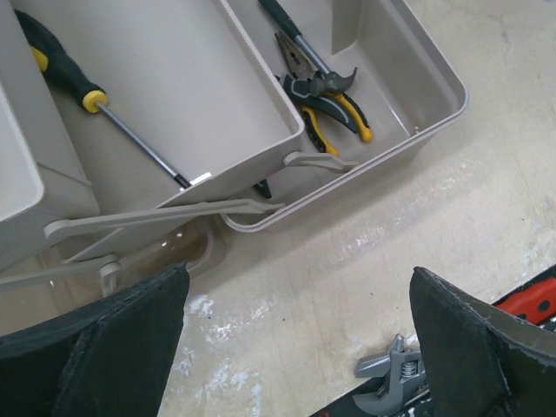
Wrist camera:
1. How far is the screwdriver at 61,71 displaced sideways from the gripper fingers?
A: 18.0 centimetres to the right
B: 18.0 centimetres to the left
B: 18.0 centimetres to the left
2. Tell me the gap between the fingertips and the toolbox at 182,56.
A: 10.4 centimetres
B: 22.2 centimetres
B: 22.2 centimetres
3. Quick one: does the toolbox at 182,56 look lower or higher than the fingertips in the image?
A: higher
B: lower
A: higher
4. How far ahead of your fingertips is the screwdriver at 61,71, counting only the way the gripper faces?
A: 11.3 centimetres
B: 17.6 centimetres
B: 17.6 centimetres
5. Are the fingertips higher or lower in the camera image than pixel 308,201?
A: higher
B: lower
B: lower
